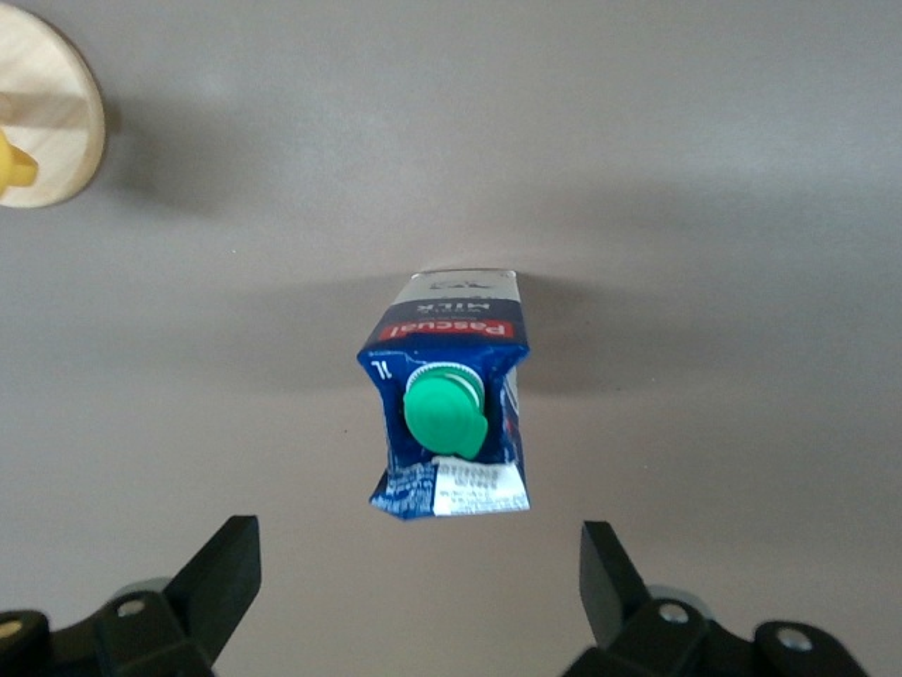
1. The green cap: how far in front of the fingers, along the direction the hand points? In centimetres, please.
around 4.4 cm
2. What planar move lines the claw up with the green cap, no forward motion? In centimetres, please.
right 0.7 cm and up 4.0 cm
